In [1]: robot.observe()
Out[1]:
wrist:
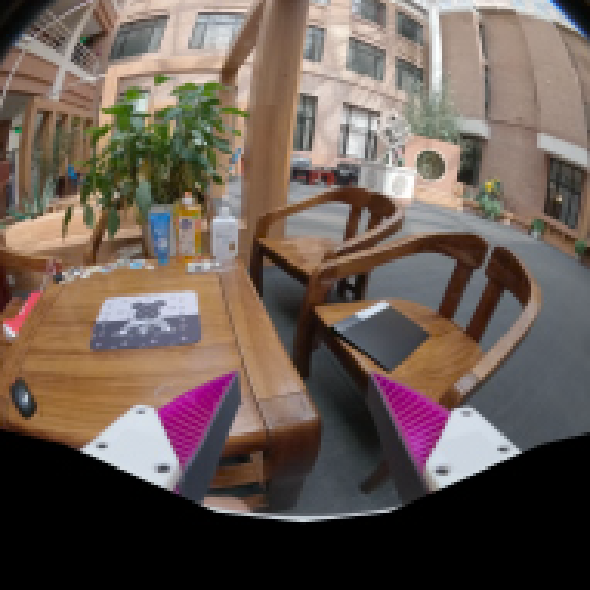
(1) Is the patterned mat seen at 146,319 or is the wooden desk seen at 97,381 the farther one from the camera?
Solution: patterned mat
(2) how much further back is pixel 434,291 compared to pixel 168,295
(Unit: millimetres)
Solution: 1502
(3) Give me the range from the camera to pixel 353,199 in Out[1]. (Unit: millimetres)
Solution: 1565
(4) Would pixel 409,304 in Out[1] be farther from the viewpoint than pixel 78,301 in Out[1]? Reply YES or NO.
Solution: YES.
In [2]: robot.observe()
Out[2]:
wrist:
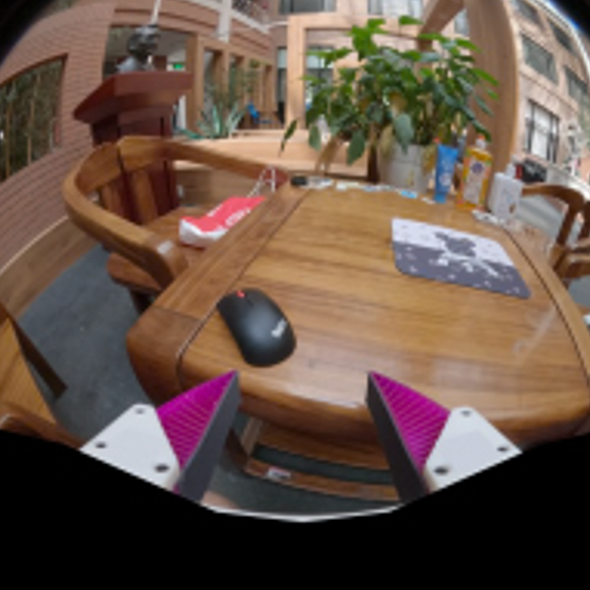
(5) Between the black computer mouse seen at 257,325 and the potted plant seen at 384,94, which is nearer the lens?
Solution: black computer mouse
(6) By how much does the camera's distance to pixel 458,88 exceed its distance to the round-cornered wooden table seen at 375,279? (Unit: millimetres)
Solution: 364
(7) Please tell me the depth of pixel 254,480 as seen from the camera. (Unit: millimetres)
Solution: 571
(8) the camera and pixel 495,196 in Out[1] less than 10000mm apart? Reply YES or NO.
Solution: YES.
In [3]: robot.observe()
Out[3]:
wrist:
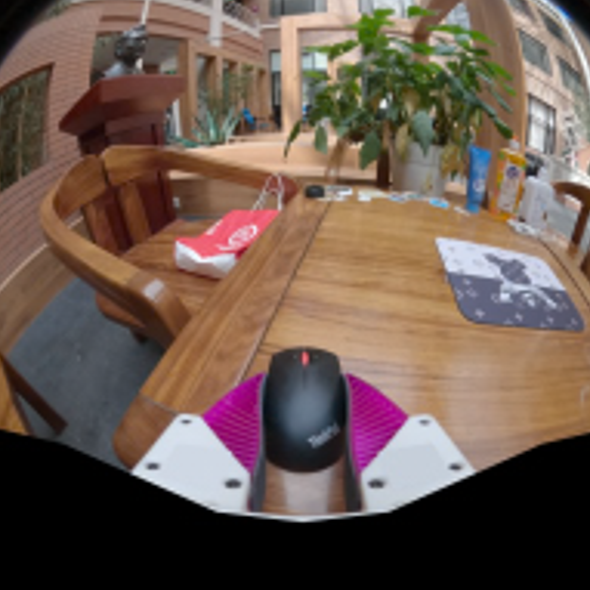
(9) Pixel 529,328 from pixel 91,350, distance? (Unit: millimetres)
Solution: 1395
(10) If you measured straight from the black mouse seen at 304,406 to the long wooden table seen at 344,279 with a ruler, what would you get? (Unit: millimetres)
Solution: 215
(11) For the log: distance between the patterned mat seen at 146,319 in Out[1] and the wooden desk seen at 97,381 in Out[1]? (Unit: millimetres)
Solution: 201
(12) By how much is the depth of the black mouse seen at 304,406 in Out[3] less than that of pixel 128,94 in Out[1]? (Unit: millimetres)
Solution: 626
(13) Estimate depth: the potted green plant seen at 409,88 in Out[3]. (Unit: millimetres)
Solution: 709
